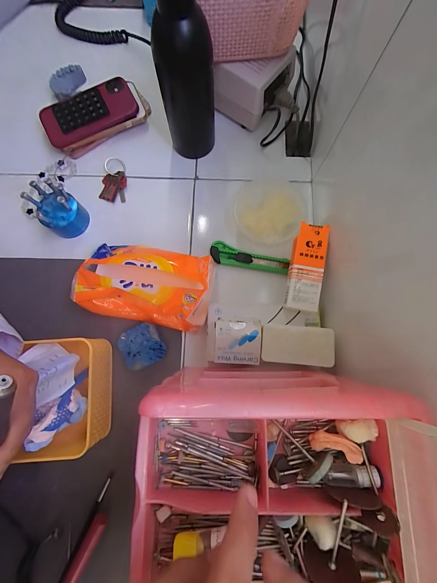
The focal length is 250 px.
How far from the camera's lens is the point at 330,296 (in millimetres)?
349

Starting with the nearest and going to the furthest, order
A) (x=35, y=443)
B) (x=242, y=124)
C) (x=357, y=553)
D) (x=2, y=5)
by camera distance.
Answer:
1. (x=357, y=553)
2. (x=35, y=443)
3. (x=242, y=124)
4. (x=2, y=5)

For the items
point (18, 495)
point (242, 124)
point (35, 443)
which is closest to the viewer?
point (35, 443)

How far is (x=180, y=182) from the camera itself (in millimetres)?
418

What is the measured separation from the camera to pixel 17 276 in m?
0.408

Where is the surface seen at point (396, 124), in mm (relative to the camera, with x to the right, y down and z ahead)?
(283, -265, 402)

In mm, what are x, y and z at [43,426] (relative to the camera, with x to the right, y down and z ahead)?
(-193, 148, 277)

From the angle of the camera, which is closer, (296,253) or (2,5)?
(296,253)

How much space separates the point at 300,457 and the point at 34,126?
1.939 ft

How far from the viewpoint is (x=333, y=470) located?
0.546 feet

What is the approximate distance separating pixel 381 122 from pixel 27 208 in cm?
57.8

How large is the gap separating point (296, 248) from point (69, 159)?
15.45 inches

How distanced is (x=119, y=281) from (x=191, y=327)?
0.349ft

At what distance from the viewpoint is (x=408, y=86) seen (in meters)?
0.367

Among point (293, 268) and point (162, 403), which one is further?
point (293, 268)

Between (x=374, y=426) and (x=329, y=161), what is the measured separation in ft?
1.298

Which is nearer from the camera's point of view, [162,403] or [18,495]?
[162,403]

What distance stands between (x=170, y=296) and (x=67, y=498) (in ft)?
0.937

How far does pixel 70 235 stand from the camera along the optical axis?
15.68 inches

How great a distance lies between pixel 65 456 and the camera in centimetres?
27.5

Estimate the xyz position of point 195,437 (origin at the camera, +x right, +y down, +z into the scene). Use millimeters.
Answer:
(-16, 102, 177)

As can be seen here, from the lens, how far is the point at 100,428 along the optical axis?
30.7cm

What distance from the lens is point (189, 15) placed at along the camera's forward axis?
25.1 cm
